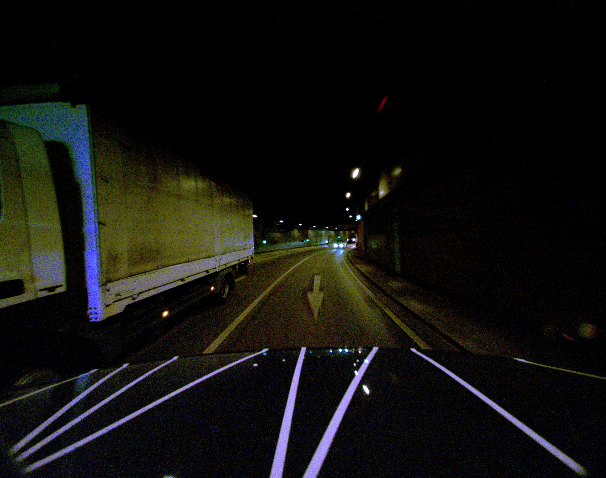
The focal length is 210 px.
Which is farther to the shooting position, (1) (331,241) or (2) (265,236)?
(1) (331,241)

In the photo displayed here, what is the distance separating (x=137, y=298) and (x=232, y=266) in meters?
2.88

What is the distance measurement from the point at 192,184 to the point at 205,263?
4.85 feet

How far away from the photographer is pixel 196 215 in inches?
150

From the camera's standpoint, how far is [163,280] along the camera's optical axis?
117 inches

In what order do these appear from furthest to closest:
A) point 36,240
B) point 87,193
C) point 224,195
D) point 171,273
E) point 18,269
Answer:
point 224,195
point 171,273
point 87,193
point 36,240
point 18,269

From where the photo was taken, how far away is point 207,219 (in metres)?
4.24

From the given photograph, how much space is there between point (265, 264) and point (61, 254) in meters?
13.1

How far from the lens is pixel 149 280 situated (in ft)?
8.91

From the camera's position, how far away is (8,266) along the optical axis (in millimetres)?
1577

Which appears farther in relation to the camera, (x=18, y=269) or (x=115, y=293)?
(x=115, y=293)

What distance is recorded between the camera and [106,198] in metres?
2.18

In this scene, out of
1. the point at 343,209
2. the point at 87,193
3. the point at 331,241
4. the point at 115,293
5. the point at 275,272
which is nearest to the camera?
the point at 87,193

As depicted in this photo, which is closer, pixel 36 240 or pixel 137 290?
pixel 36 240

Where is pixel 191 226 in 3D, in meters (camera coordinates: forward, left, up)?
(3.67, 1.94, 0.25)

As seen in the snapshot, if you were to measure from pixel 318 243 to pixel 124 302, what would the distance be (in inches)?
2102

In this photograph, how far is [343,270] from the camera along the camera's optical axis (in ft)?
37.2

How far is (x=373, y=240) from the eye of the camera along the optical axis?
1297cm

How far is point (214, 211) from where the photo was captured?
453 centimetres

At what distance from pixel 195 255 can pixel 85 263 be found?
1682 millimetres

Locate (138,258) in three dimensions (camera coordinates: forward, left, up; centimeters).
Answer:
(254, 197, -21)

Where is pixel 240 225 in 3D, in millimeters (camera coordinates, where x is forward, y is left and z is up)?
(6082, 1822, 458)

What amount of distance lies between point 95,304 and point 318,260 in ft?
51.7
